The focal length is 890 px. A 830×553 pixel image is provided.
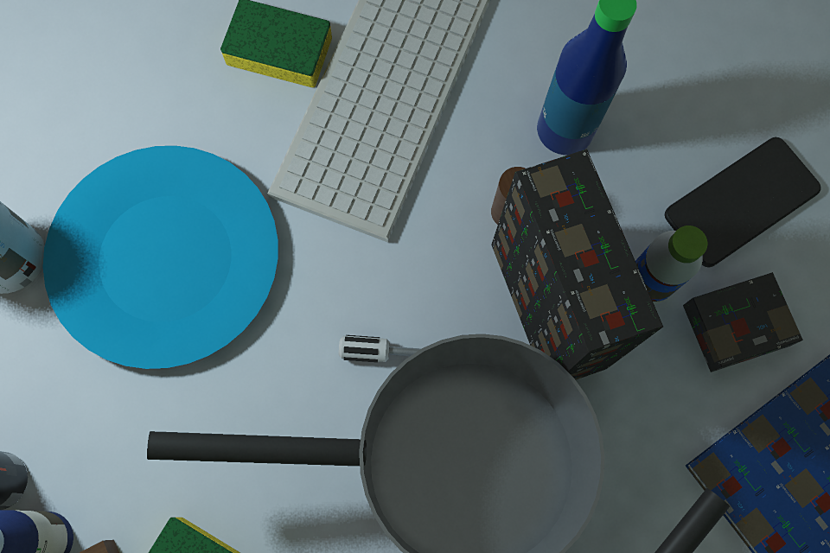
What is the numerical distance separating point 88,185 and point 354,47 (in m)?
0.304

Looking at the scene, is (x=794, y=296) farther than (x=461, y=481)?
Yes

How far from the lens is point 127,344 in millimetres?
843

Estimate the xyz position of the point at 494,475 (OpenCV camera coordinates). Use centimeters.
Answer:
(7.4, 18.6, 82.5)

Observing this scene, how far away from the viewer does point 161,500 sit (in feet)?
2.684

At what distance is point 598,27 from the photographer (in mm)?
720

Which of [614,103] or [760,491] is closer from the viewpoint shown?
[760,491]

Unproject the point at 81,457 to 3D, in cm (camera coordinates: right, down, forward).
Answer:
(-31.1, 16.9, 82.7)

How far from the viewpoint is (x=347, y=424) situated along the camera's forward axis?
33.06 inches

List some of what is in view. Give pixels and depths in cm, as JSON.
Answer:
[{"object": "sponge", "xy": [277, 42], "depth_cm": 91.1}, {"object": "box", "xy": [742, 321], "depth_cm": 84.0}]

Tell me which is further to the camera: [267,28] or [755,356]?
[267,28]

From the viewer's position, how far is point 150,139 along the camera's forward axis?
3.001ft

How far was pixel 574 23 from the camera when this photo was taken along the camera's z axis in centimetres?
95.9

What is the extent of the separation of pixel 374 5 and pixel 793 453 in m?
0.613

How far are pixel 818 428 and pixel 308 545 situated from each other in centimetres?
48.8

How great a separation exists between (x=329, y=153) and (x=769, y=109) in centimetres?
46.5

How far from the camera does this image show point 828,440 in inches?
32.64

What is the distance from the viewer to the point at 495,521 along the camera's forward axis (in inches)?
32.05
